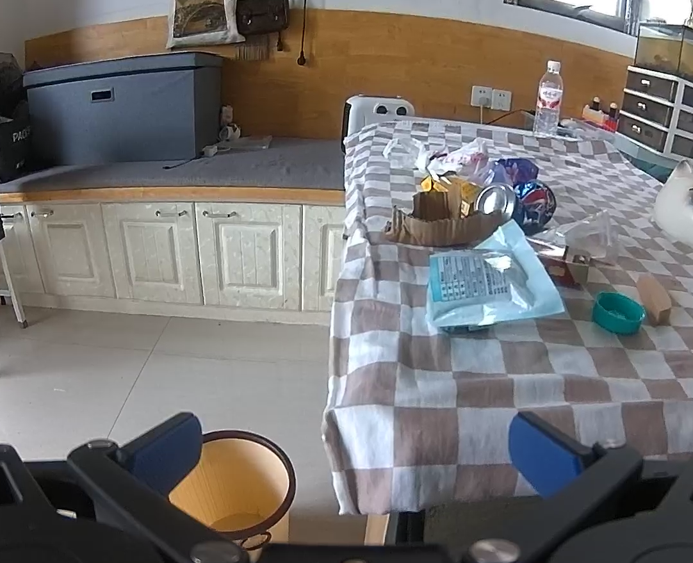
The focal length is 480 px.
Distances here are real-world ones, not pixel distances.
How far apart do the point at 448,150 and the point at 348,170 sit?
0.228 metres

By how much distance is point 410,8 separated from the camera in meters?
1.647

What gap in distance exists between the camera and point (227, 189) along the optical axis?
139.8 centimetres

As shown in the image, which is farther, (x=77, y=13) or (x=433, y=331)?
(x=77, y=13)

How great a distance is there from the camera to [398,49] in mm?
1727

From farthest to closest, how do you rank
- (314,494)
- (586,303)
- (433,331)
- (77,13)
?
(77,13) → (314,494) → (586,303) → (433,331)

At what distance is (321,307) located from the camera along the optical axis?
1.624 metres

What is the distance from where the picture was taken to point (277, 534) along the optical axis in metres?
0.766

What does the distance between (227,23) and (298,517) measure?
166.2cm

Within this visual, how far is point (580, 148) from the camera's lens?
103.7cm

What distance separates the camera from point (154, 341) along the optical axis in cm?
153.6

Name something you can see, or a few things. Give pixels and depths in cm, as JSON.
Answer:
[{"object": "blue snack wrapper", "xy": [489, 284], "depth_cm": 31.9}, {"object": "table", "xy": [574, 385], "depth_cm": 29.3}]

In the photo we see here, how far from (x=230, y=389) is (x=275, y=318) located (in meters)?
0.361

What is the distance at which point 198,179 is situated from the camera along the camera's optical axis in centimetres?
142.6

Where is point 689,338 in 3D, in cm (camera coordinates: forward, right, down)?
(35.7, 31.7, 5.0)

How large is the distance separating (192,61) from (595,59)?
161.2cm

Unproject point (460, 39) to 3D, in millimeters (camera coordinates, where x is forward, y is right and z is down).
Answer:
(1698, 449, -972)

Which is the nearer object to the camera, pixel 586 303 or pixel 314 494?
pixel 586 303
